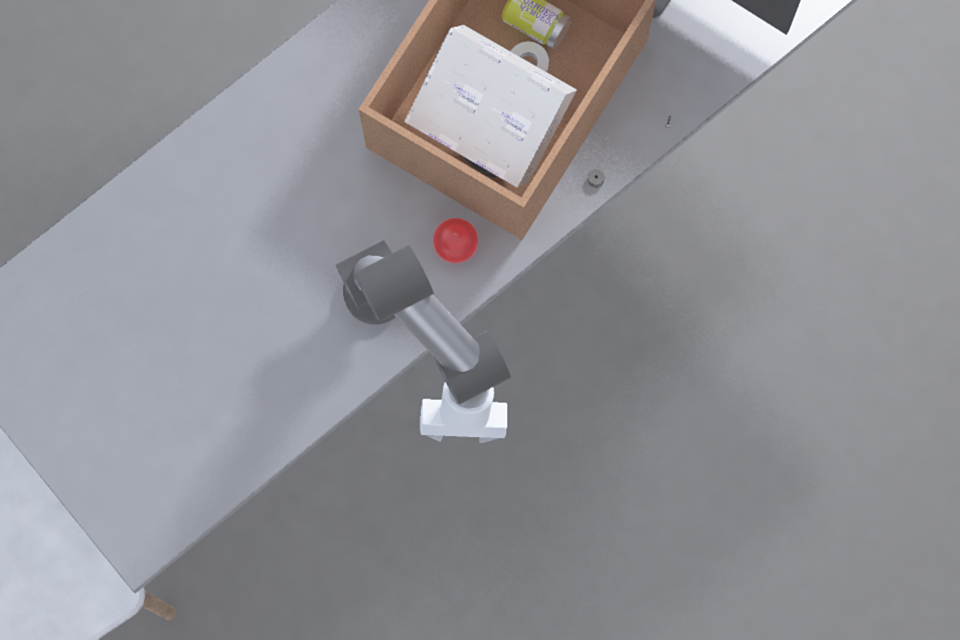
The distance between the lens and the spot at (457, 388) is 3.3 metres.
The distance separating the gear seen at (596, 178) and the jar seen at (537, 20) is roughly 0.3 metres.
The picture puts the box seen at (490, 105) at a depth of 3.6 metres.
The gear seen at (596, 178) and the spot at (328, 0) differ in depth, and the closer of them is the gear seen at (596, 178).
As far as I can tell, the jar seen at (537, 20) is 3.8 metres from the camera.
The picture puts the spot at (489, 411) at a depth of 3.4 metres.
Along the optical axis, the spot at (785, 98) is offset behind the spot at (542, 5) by 0.9 metres.
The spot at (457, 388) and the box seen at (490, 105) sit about 0.5 metres from each other.
